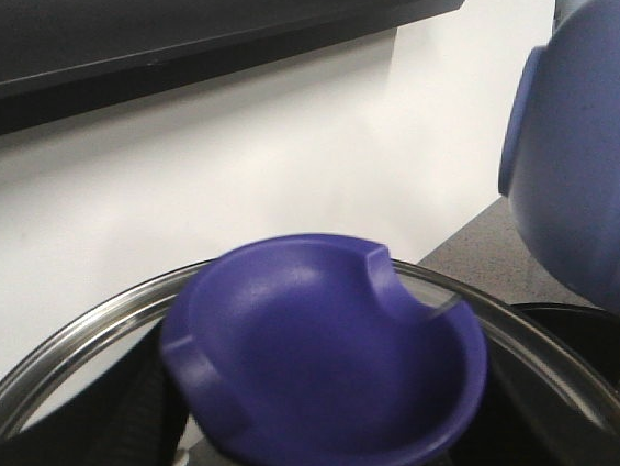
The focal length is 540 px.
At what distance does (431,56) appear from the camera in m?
0.558

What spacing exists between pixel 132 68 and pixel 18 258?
0.134 m

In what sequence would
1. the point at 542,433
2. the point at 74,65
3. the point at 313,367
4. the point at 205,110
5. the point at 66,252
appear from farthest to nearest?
the point at 205,110 > the point at 66,252 > the point at 74,65 > the point at 313,367 > the point at 542,433

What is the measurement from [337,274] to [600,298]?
150 millimetres

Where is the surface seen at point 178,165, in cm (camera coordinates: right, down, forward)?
(-9.1, -4.7, 37.2)

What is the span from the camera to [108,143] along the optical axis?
0.331 meters

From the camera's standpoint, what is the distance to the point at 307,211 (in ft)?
1.589

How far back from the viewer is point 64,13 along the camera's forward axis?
245mm

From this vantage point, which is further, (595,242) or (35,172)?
(35,172)

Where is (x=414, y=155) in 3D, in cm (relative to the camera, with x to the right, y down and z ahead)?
(11.5, -8.5, 58.9)

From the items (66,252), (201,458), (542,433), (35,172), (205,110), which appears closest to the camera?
(542,433)

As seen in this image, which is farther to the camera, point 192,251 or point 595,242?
point 192,251

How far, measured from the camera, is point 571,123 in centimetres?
20.3

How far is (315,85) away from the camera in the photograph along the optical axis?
44.9 centimetres

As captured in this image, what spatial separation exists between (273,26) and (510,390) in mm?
274

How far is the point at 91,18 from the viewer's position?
252 millimetres

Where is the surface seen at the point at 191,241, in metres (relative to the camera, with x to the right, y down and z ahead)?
(-0.086, 0.006, 0.397)

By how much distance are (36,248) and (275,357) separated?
0.258m

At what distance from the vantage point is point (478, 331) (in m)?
0.106

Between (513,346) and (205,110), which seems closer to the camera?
(513,346)

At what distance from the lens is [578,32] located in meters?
0.203

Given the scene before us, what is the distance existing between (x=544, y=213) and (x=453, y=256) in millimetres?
450

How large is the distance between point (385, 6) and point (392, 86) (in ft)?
0.469
